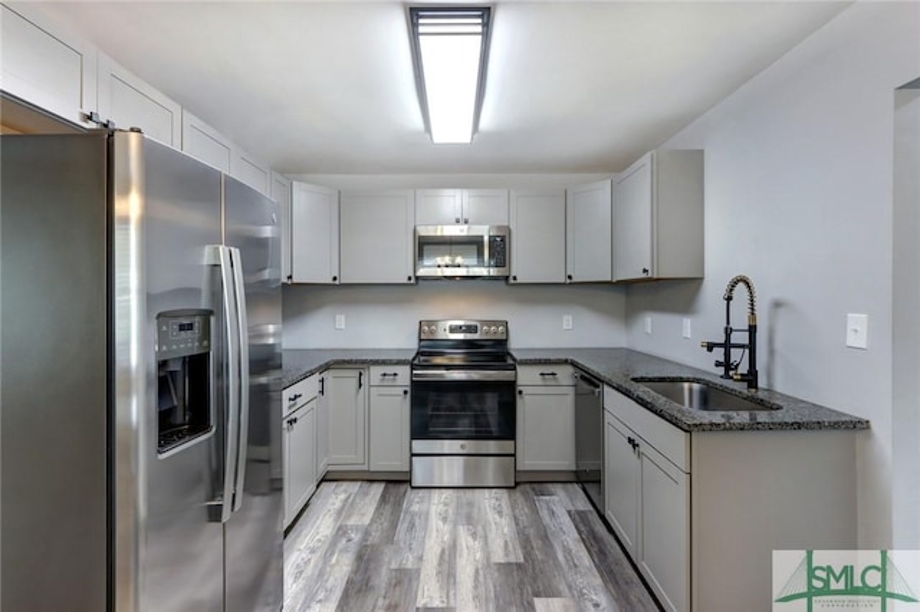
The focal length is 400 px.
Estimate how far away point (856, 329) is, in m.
1.425
